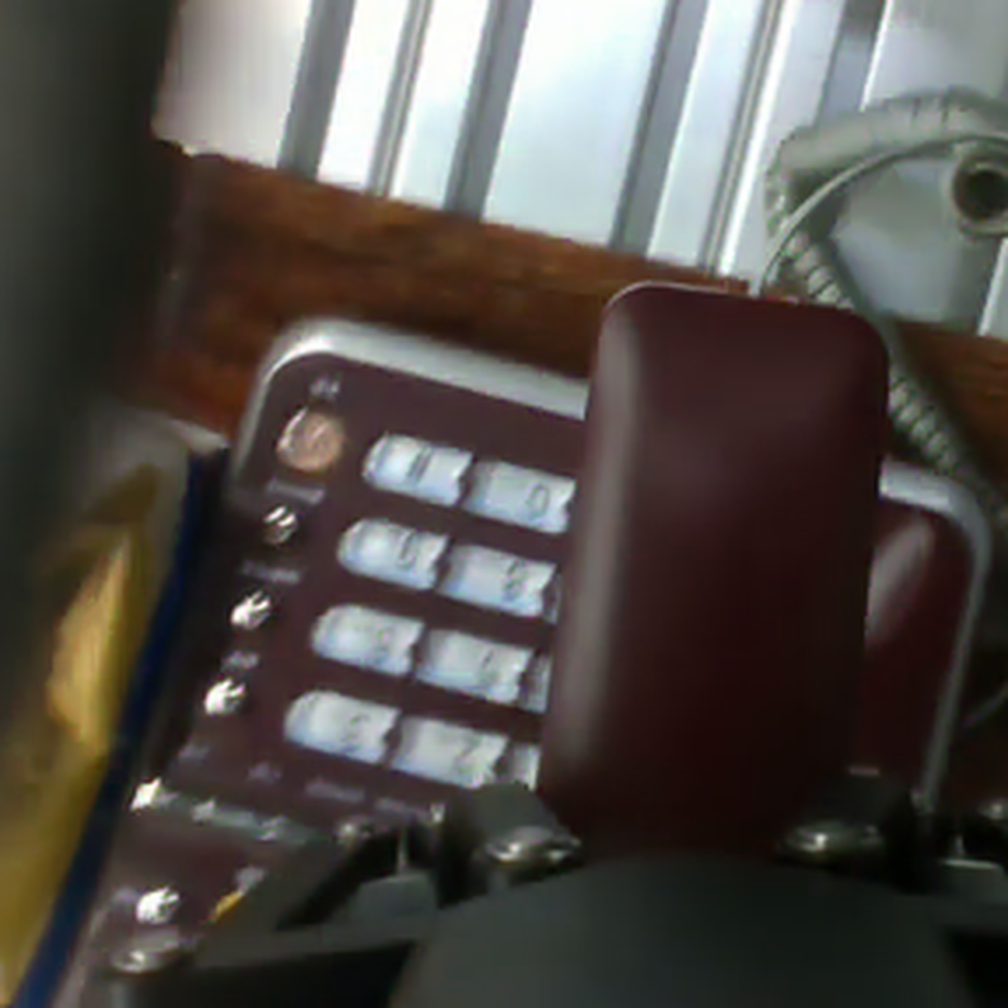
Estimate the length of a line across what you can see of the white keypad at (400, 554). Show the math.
Real size: about 2.2 cm
Endpoints: (341, 540), (439, 564)
Size in pixels = sqrt((439 - 341)^2 + (564 - 540)^2) = 101 px
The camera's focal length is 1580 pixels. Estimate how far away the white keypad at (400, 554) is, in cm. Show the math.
Depth = focal length * real size / size in pixels = 1580 * 2.2 / 101 = 34.4 cm
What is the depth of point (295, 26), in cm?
36.9
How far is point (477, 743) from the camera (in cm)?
33.1
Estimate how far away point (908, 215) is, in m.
0.365
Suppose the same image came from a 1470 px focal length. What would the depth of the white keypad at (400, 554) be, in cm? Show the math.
Depth = focal length * real size / size in pixels = 1470 * 2.2 / 101 = 32.0 cm
